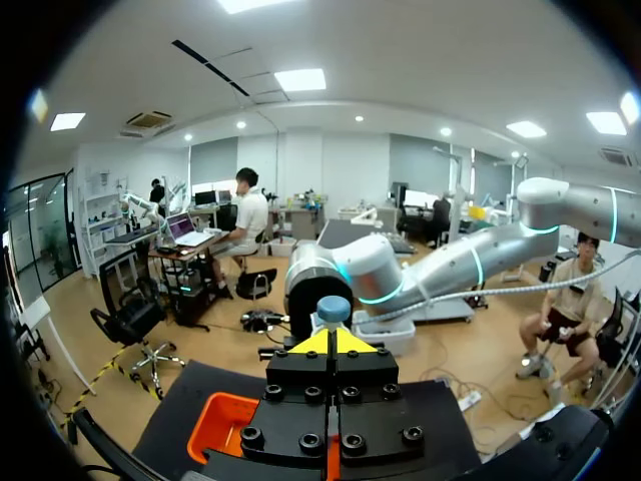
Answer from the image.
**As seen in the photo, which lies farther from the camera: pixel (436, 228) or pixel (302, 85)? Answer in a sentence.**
Of pixel (436, 228) and pixel (302, 85), the camera is farther from pixel (436, 228).

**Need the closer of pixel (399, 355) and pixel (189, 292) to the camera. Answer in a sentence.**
From the camera's viewpoint, the closer of pixel (399, 355) and pixel (189, 292) is pixel (399, 355).

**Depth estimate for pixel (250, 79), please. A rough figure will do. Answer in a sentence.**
The camera is separated from pixel (250, 79) by 1.9 metres.

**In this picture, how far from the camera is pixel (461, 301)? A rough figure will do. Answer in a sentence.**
The depth of pixel (461, 301) is 1.9 metres.

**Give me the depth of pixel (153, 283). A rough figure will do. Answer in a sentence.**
The camera is separated from pixel (153, 283) by 1.1 metres.

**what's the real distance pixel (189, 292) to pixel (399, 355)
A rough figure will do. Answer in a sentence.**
The 3D distance between pixel (189, 292) and pixel (399, 355) comes to 2.1 metres.

